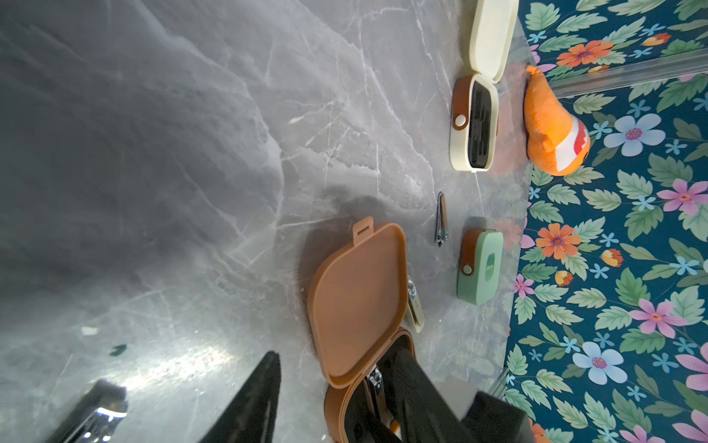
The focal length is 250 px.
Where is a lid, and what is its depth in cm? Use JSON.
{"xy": [357, 296], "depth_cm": 20.2}
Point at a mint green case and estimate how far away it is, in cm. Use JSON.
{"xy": [478, 280], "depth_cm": 35.7}
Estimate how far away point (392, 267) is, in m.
0.228
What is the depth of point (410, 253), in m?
0.270
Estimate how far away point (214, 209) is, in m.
0.131
